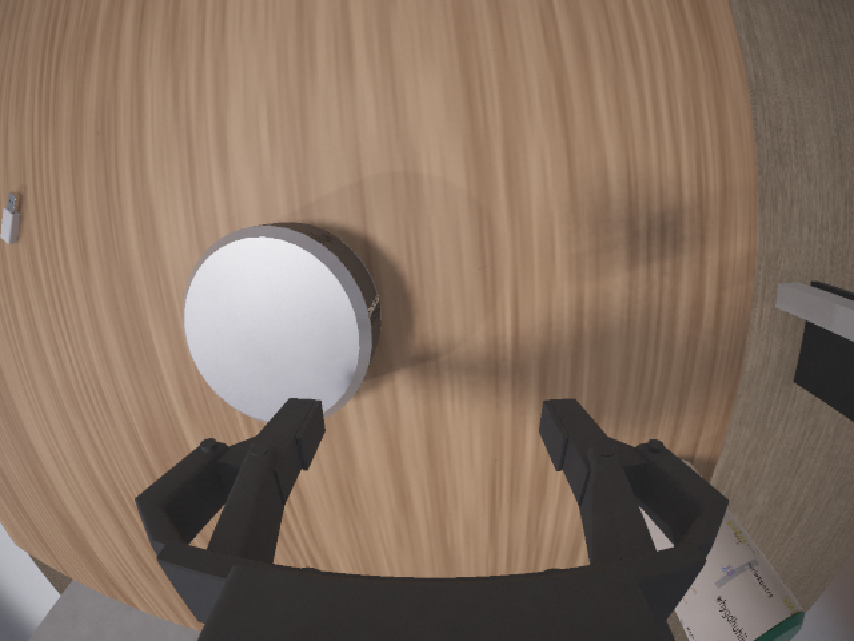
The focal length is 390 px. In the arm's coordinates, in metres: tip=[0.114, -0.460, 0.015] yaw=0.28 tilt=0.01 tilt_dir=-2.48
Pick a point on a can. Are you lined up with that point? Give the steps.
Can: pixel (282, 318)
Going straight down, the gripper lands at: (433, 348)
Offset right in the image ≈ -0.056 m
Offset up in the image ≈ 0.025 m
Image right, in the arm's axes = (cos(yaw), sin(yaw)) = (cos(0.28), sin(0.28)) = (0.961, 0.276)
Image up, in the arm's axes = (-sin(yaw), cos(yaw)) = (-0.276, 0.961)
Move = offset right * image right + offset up * image up = -0.056 * (0.961, 0.276) + 0.025 * (-0.276, 0.961) = (-0.061, 0.009) m
New position = tip + move = (0.114, -0.460) + (-0.061, 0.009) = (0.053, -0.451) m
Length of the move = sqrt((-0.061)^2 + 0.009^2) = 0.062 m
Lined up (within 0.02 m)? 0.062 >= 0.02, so no
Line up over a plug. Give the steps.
Plug: pixel (11, 219)
Going straight down, the gripper lands at: (433, 348)
Offset right in the image ≈ -0.293 m
Offset up in the image ≈ 0.088 m
Image right, in the arm's axes = (cos(yaw), sin(yaw)) = (cos(0.28), sin(0.28)) = (0.961, 0.276)
Image up, in the arm's axes = (-sin(yaw), cos(yaw)) = (-0.276, 0.961)
Move = offset right * image right + offset up * image up = -0.293 * (0.961, 0.276) + 0.088 * (-0.276, 0.961) = (-0.306, 0.004) m
New position = tip + move = (0.114, -0.460) + (-0.306, 0.004) = (-0.192, -0.456) m
Length of the move = sqrt((-0.306)^2 + 0.004^2) = 0.306 m
Already lined up (within 0.02 m)? 0.306 >= 0.02, so no
